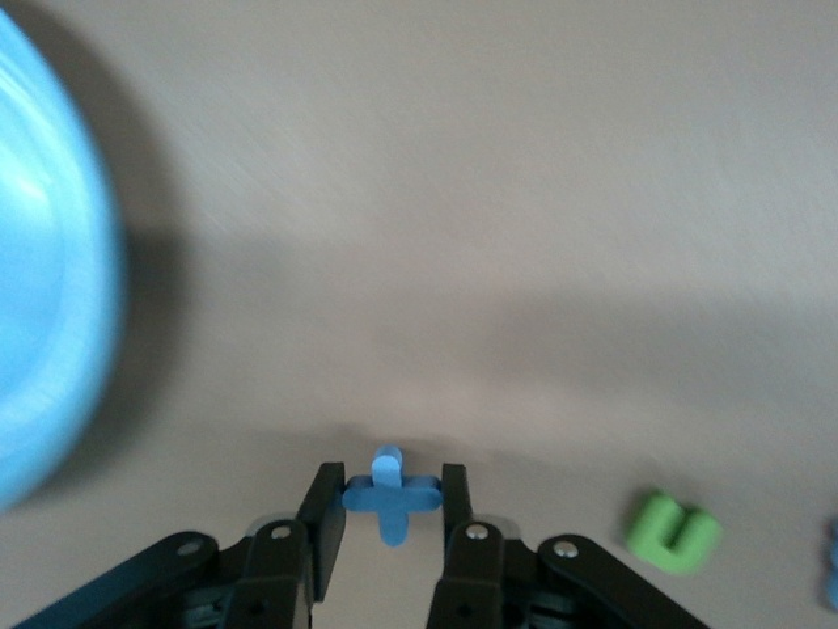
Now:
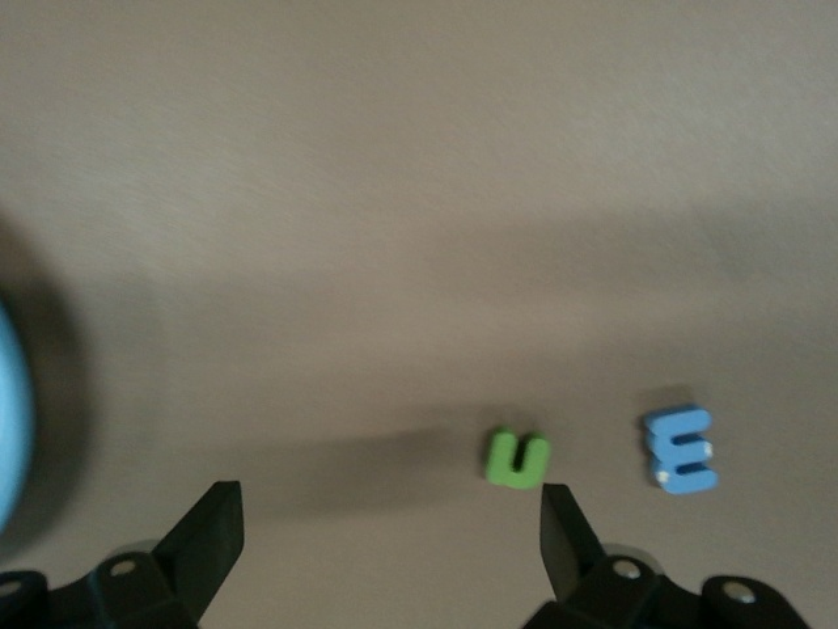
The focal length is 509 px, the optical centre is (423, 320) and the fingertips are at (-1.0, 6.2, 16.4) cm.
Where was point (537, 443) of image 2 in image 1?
[703, 520]
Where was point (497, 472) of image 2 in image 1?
[643, 544]
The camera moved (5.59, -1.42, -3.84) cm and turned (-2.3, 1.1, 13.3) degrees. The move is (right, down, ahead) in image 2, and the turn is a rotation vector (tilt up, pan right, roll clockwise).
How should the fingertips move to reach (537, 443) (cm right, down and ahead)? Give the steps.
Match in image 1: (703, 520)
Lens distortion: small
Corrected for the turn = (703, 520) rotated by (2.3, -1.1, -13.3) degrees = (722, 428)
Shift in x = 722 - 537 = 185 px
Pixels from centre = 722 - 423 = 299 px
Depth = (focal length * move right - pixels from centre * move ahead) / shift = (509 * 5.59 - 299 * (-3.84)) / 185 = (2845.31 - (-1148.16)) / 185 = 3993.47 / 185 = 21.6 cm
Right of the camera = (x - centre x) * depth / focal length = (537 - 423) * 21.6 / 509 = 4.8 cm
Down from the camera = (y - centre y) * depth / focal length = (443 - 320) * 21.6 / 509 = 5.2 cm
Offset = (right, down, depth) - fingertips = (4.8, 5.2, 21.6) - (-1.0, 6.2, 16.4) = (5.8, -1.0, 5.2) cm
Between the fingers? no
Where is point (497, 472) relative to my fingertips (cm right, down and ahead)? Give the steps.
Match in image 1: (643, 544)
Lens distortion: small
Corrected for the turn = (643, 544) rotated by (2.3, -1.1, -13.3) degrees = (671, 465)
Shift in x = 671 - 497 = 174 px
Pixels from centre = 671 - 423 = 248 px
Depth = (focal length * move right - pixels from centre * move ahead) / shift = (509 * 5.59 - 248 * (-3.84)) / 174 = (2845.31 - (-952.32)) / 174 = 3797.63 / 174 = 21.8 cm
Right of the camera = (x - centre x) * depth / focal length = (497 - 423) * 21.8 / 509 = 3.2 cm
Down from the camera = (y - centre y) * depth / focal length = (472 - 320) * 21.8 / 509 = 6.5 cm
Offset = (right, down, depth) - fingertips = (3.2, 6.5, 21.8) - (-1.0, 6.2, 16.4) = (4.2, 0.3, 5.4) cm
Between the fingers? no
